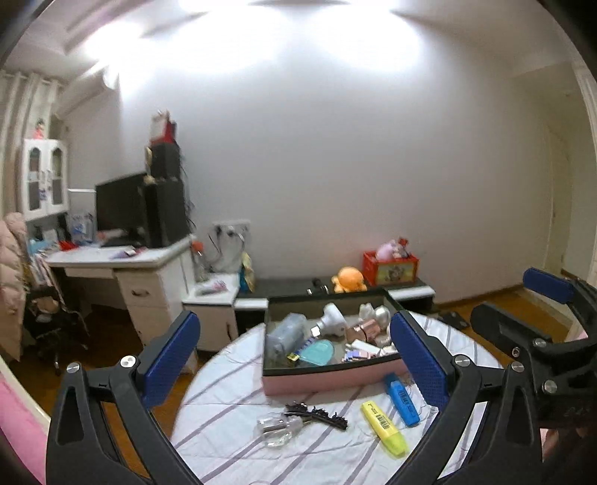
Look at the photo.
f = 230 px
the spot at column 458, row 105 distance to camera: 1.22 m
the spot at column 236, row 332 distance to camera: 1.19 m
the spot at column 332, row 225 distance to camera: 1.46 m
the spot at column 244, row 179 distance to camera: 1.38 m
the spot at column 178, row 111 distance to camera: 1.24 m
the spot at column 255, row 258 distance to camera: 1.50 m
depth to the spot at column 326, row 67: 1.19 m
real distance the spot at column 326, row 67 to the spot at column 332, row 225: 1.10 m
